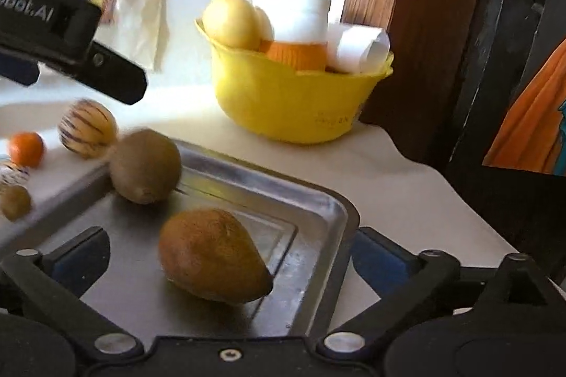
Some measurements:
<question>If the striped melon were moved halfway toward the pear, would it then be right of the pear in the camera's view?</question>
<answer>no</answer>
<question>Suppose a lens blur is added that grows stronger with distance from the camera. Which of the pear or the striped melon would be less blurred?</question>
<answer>the pear</answer>
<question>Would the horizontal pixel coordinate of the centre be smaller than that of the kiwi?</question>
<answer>no</answer>
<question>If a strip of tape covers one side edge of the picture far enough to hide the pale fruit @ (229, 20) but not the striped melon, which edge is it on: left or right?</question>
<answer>right</answer>
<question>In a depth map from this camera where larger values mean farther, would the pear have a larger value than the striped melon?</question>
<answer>no</answer>
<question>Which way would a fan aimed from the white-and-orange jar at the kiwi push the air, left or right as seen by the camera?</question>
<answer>left</answer>
